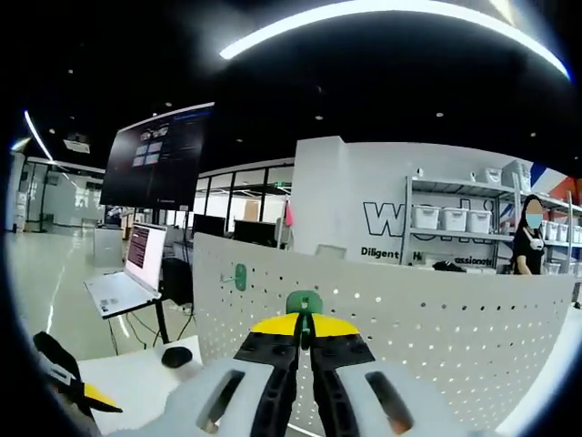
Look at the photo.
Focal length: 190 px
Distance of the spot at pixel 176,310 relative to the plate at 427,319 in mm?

2568 mm

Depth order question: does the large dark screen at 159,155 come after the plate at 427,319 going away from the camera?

Yes

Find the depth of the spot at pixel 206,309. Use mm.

336 mm

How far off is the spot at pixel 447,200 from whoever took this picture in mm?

2065 mm

